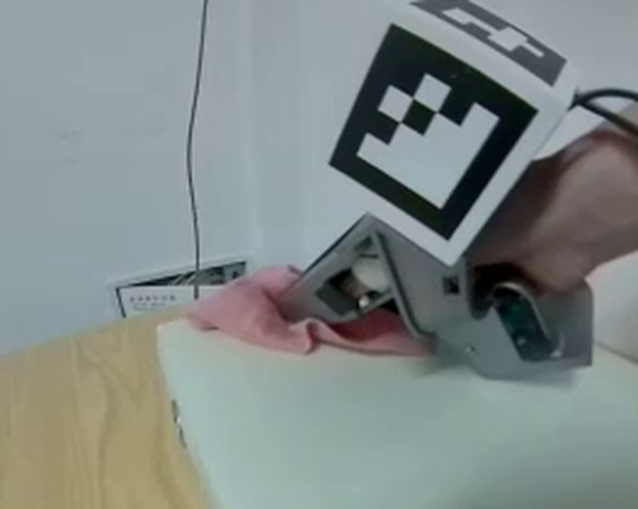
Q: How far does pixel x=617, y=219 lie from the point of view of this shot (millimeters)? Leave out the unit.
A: 121
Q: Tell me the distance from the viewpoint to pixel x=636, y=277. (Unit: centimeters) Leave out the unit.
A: 27.3
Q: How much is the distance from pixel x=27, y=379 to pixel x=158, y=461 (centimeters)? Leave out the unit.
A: 20.5
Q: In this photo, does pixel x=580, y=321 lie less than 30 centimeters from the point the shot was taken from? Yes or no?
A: yes
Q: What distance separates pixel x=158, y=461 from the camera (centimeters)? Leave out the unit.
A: 19.8
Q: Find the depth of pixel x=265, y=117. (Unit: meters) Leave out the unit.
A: 0.757
